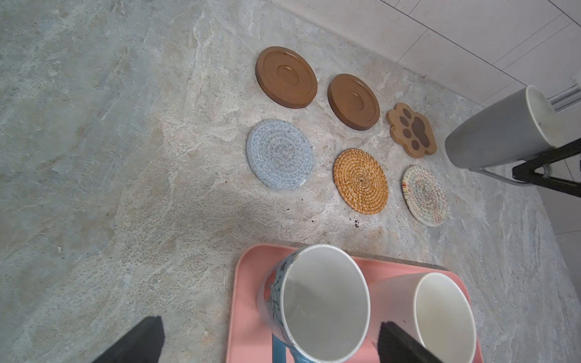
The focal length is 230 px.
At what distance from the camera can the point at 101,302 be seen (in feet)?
0.659

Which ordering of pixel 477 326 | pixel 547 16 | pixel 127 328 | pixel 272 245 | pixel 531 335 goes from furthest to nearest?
pixel 547 16 > pixel 531 335 > pixel 477 326 > pixel 272 245 > pixel 127 328

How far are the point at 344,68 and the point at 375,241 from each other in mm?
324

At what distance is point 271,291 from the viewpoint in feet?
0.604

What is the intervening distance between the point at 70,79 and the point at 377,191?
0.443m

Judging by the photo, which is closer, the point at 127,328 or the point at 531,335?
the point at 127,328

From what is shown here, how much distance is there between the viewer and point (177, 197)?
0.264 metres

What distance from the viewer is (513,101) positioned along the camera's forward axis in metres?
0.336

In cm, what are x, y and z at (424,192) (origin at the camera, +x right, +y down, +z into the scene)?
(24.4, 2.1, 45.4)

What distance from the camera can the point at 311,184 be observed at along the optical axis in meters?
0.356

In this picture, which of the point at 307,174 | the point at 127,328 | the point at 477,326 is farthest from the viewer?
the point at 477,326

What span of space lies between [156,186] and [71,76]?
6.18 inches

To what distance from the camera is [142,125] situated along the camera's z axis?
277mm

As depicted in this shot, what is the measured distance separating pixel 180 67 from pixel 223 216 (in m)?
0.211

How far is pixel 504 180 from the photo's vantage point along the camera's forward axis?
477 millimetres

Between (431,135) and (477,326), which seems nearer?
(477,326)

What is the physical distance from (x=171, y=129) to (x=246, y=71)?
15.8cm

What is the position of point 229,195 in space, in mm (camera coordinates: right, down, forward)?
(-80, 17, 294)

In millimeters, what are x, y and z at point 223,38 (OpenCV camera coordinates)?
(-111, -216, 385)

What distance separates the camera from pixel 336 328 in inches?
8.08

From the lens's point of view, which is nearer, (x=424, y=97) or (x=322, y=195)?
(x=322, y=195)

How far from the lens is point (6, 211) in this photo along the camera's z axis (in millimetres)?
194

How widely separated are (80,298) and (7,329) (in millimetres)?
50
